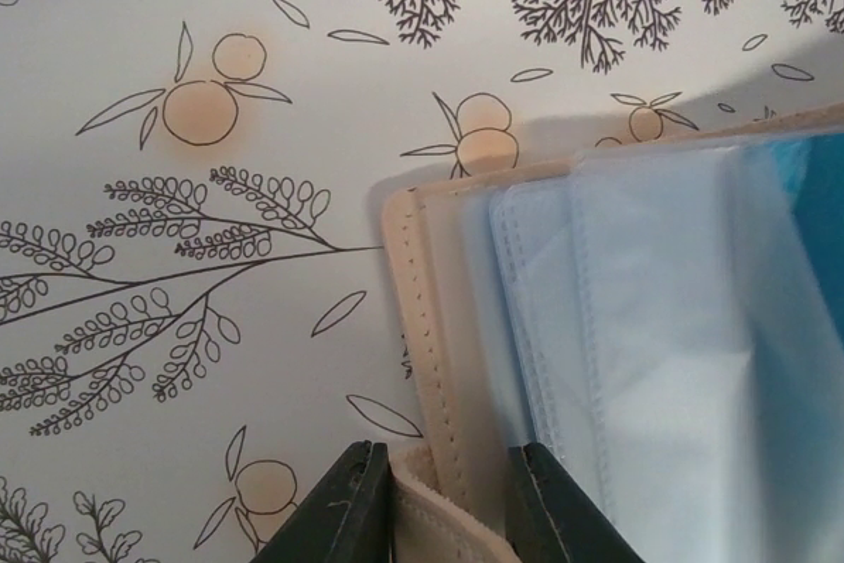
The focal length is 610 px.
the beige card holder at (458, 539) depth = 8 cm.
